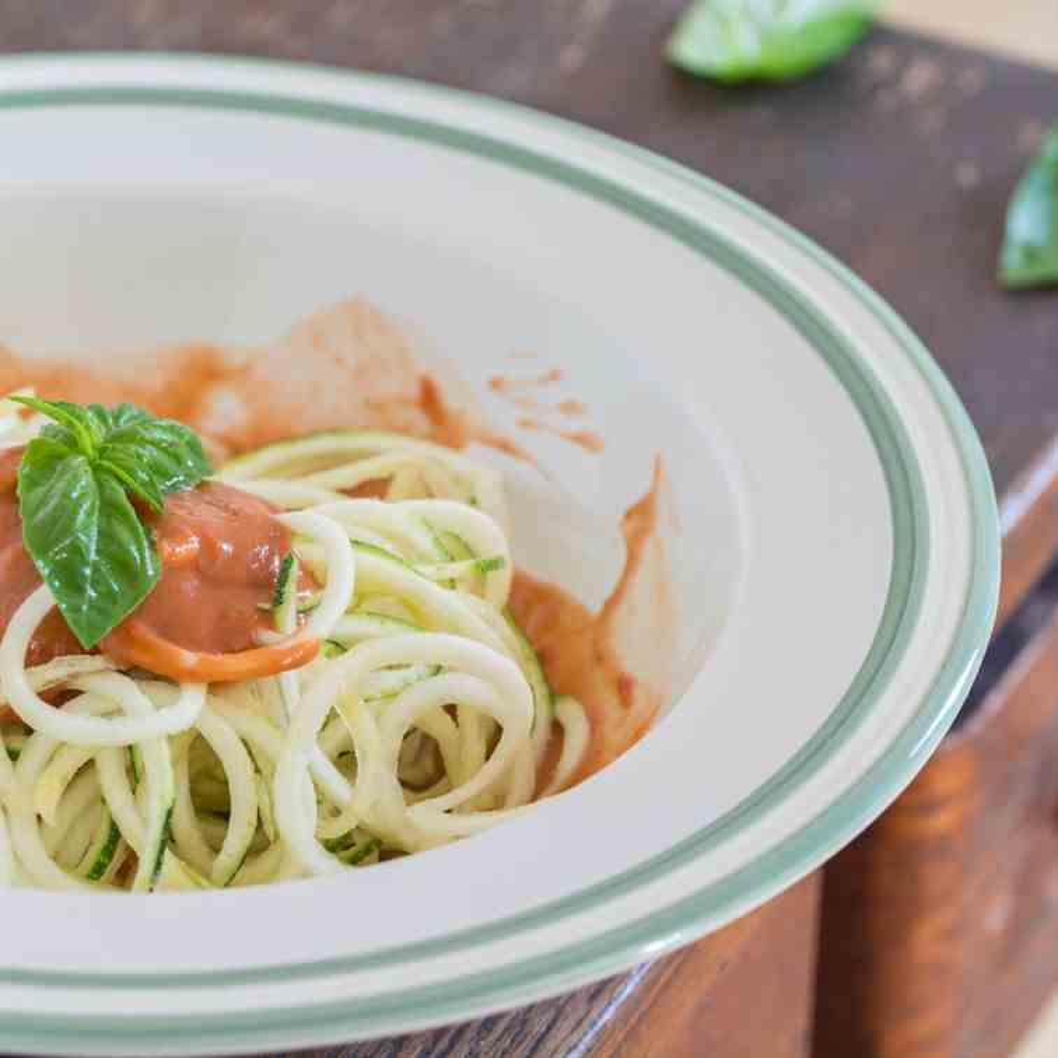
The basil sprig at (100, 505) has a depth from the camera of 55.7 centimeters.
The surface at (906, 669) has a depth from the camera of 52.5 centimeters.
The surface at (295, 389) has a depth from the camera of 70.5 centimeters.
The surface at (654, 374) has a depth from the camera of 65.1 centimeters.
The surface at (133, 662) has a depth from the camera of 56.0 centimeters.
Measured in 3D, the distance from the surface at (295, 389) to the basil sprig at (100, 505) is 15.4 centimeters.
